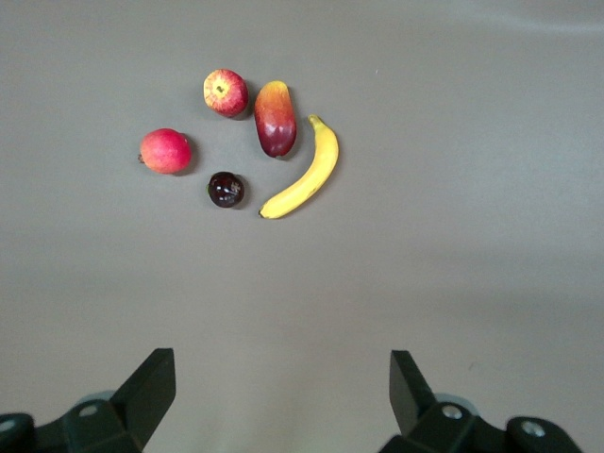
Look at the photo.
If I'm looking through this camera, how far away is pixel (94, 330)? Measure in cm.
About 70.4 centimeters
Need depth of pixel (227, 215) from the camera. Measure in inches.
About 25.7 inches
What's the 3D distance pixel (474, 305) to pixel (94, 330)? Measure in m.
About 0.705 meters
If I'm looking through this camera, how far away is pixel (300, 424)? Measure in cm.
About 67.8 centimeters
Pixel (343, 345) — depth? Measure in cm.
About 65.4 centimeters
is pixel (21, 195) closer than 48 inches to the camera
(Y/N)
Y
